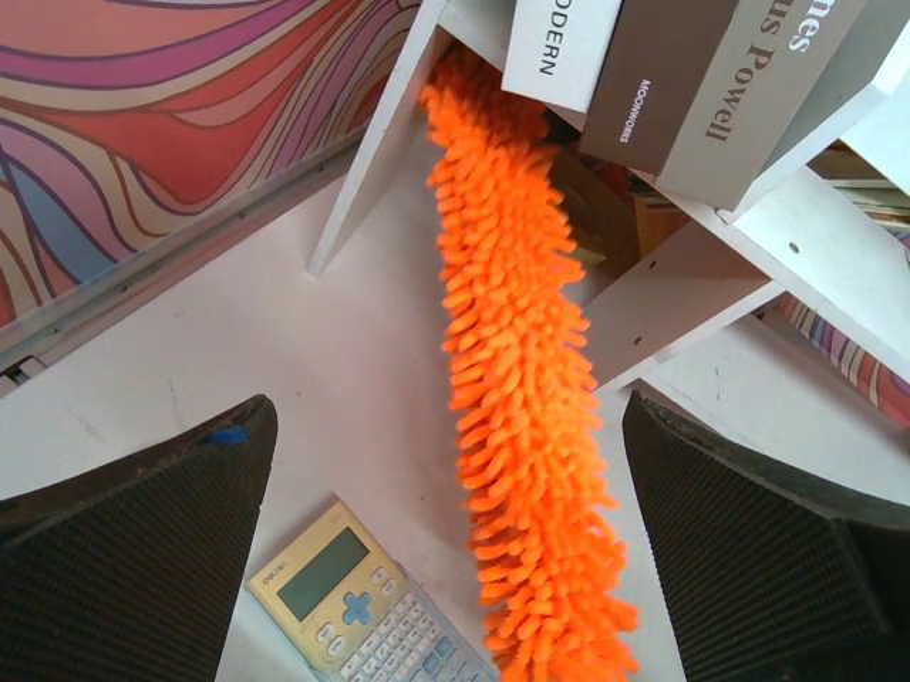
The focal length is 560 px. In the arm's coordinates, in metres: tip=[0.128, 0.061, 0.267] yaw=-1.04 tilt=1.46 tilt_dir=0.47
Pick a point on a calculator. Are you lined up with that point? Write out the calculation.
Calculator: pixel (361, 624)
Where the gripper would land if it went straight down: (266, 569)
Error right in the image: about 0.061 m
Error up in the image: about -0.028 m
Image right, in the arm's axes = (cos(yaw), sin(yaw)) = (cos(-1.04), sin(-1.04)) = (0.506, -0.862)
Image up, in the arm's axes = (-sin(yaw), cos(yaw)) = (0.862, 0.506)
Move = error right * image right + error up * image up = 0.061 * (0.506, -0.862) + (-0.028) * (0.862, 0.506) = (0.007, -0.067) m
Goal = tip + move = (0.128, 0.061) + (0.007, -0.067) = (0.135, -0.006) m
Length of the move = sqrt(0.007^2 + (-0.067)^2) = 0.067 m
Lined up (within 0.02 m)? 0.067 >= 0.02, so no
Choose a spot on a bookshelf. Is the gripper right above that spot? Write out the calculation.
Bookshelf: pixel (794, 237)
Where the gripper would land if it went straight down: (266, 569)
Error right in the image: about 0.240 m
Error up in the image: about 0.169 m
Image right, in the arm's axes = (cos(yaw), sin(yaw)) = (cos(-1.04), sin(-1.04)) = (0.506, -0.862)
Image up, in the arm's axes = (-sin(yaw), cos(yaw)) = (0.862, 0.506)
Move = error right * image right + error up * image up = 0.240 * (0.506, -0.862) + 0.169 * (0.862, 0.506) = (0.267, -0.121) m
Goal = tip + move = (0.128, 0.061) + (0.267, -0.121) = (0.395, -0.060) m
Length of the move = sqrt(0.267^2 + (-0.121)^2) = 0.293 m
Lined up (within 0.02 m)? 0.293 >= 0.02, so no
